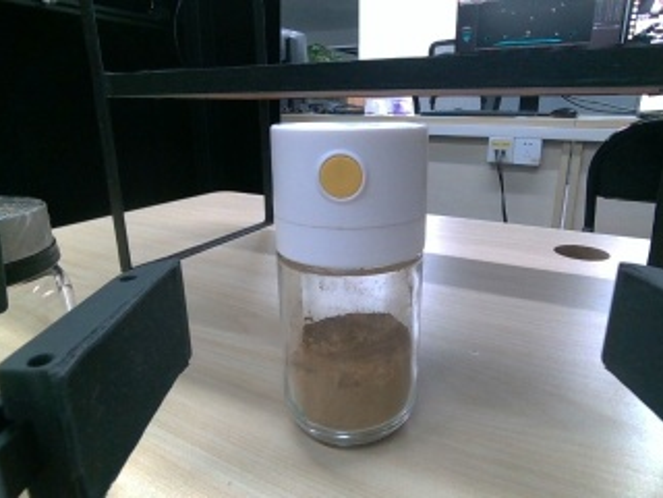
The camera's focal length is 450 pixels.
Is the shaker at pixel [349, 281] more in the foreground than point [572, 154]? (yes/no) yes
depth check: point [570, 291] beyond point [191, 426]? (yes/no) yes
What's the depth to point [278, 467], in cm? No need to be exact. approximately 19 centimeters
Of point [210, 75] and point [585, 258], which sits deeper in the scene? point [585, 258]
